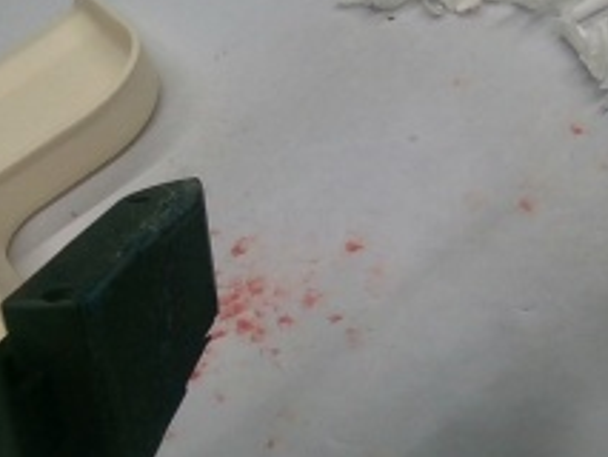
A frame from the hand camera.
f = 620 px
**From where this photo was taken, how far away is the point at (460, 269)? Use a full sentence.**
The point at (460, 269) lies at roughly 14.8 centimetres from the camera.

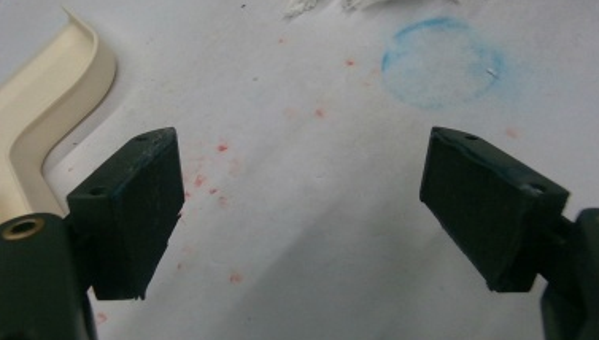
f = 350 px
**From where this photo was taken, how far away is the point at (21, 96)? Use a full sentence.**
The point at (21, 96) lies at roughly 21.9 centimetres from the camera.

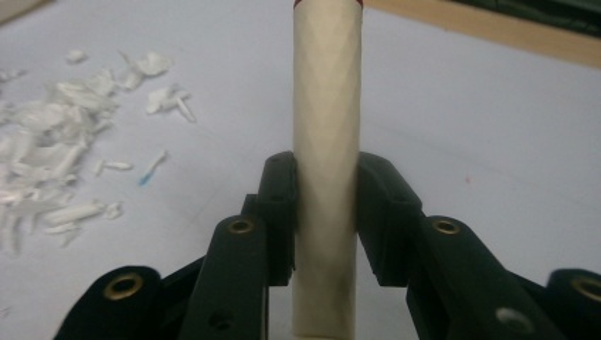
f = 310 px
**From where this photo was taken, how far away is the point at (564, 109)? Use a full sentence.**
The point at (564, 109) lies at roughly 23.7 centimetres from the camera.

